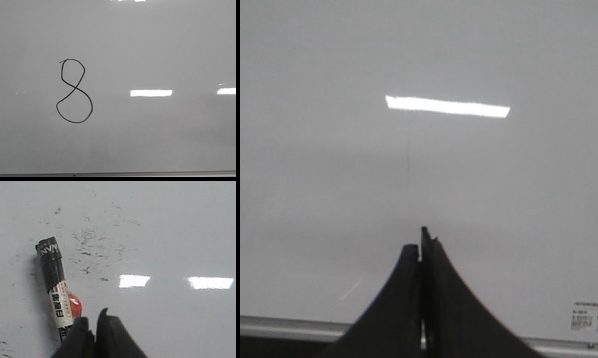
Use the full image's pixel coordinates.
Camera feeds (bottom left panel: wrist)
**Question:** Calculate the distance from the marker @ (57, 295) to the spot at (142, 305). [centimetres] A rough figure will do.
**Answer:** 8 cm

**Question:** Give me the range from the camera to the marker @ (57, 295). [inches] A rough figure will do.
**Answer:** 12 in

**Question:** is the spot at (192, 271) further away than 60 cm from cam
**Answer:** Nope

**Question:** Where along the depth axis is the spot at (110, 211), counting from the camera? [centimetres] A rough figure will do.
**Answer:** 33 cm

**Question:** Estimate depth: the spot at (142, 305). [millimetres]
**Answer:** 323 mm

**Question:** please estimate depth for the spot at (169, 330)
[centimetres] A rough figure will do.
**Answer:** 32 cm

